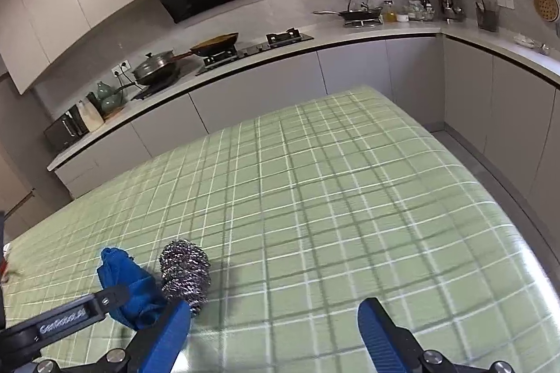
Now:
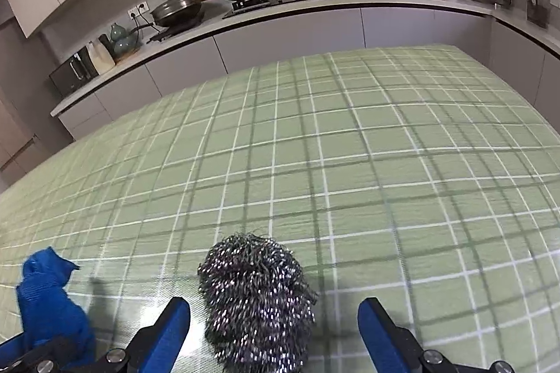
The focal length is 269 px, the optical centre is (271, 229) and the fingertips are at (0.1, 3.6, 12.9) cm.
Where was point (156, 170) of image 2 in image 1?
[143, 216]
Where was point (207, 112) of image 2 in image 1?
[175, 174]
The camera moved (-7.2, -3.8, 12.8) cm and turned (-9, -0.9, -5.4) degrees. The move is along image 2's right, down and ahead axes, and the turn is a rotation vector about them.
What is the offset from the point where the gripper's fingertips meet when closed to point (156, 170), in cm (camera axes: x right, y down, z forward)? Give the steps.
Match in image 1: (143, 216)
Lens distortion: small
Without the rotation = (143, 216) rotated by (9, 0.9, 5.4) degrees = (149, 161)
Shift in y = 161 − 170 = -9 px, too small to triangulate
Depth ≈ 23.6 cm
Right of the camera ≈ -11.0 cm
Down from the camera ≈ -5.7 cm
From the fingertips = (right, down, depth) − fingertips = (-11.0, -5.7, 23.6) − (0.1, 3.6, 12.9) = (-11.1, -9.3, 10.7) cm
Is that point where the fingertips would close? no
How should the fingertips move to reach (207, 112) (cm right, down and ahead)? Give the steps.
Match in image 1: (175, 174)
Lens distortion: too large to triangulate
Depth ≈ 27.6 cm
Right of the camera ≈ -7.2 cm
Down from the camera ≈ -13.1 cm
From the fingertips = (right, down, depth) − fingertips = (-7.2, -13.1, 27.6) − (0.1, 3.6, 12.9) = (-7.3, -16.7, 14.7) cm
Is that point where the fingertips would close? no
